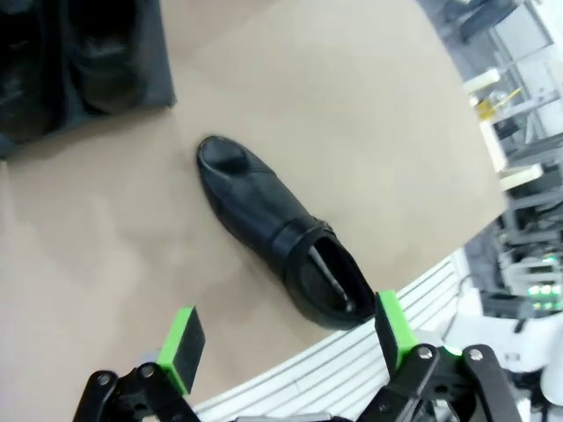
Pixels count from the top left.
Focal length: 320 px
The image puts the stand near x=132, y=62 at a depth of 20.9 centimetres.
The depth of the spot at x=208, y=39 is 39.6 centimetres.
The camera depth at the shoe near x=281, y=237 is 31.3 centimetres.
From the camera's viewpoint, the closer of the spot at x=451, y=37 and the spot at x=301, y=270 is the spot at x=301, y=270.
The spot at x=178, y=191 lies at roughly 35.2 centimetres from the camera.
